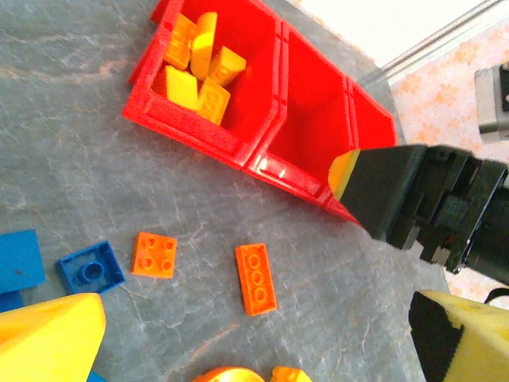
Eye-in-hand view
the orange brick @ (258, 294) longest visible dimension: 2.6 in
closer to camera (the red three-compartment tray vs the blue brick @ (91, 270)): the blue brick
Euclidean distance the blue brick @ (91, 270) to the orange brick @ (258, 294): 6.1 in
